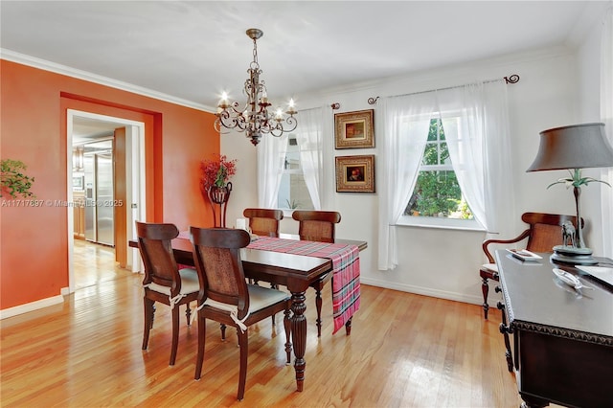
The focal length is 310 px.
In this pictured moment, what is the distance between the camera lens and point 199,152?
4844 millimetres

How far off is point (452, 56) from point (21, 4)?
354cm

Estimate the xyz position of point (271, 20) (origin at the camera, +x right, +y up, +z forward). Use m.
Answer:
(-0.27, 1.41, 2.37)

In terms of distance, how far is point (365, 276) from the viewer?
3898 mm

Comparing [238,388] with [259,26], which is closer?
[238,388]

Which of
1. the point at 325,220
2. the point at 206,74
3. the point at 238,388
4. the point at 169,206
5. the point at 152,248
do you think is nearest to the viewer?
the point at 238,388

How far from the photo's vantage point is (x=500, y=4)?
86.1 inches

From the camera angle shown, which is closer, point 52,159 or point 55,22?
point 55,22

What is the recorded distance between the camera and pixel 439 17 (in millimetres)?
2355

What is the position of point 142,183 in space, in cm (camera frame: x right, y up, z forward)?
(-230, 29, 431)

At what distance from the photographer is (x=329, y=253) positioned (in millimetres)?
2164

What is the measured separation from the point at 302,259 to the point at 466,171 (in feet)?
7.21

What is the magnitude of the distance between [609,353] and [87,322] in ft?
11.4

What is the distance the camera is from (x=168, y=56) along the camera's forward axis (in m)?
3.01

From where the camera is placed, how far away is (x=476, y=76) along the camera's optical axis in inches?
126

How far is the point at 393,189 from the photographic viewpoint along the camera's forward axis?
11.8 feet

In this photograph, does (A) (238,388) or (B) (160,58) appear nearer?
(A) (238,388)

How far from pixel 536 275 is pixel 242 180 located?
4.19 m

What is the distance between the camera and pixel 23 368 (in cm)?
207

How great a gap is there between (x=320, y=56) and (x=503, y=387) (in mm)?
3007

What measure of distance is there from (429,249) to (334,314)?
1894 millimetres

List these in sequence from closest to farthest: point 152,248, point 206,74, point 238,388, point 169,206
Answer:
point 238,388, point 152,248, point 206,74, point 169,206

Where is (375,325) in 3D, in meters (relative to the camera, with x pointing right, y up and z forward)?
(0.62, -1.08, 2.74)
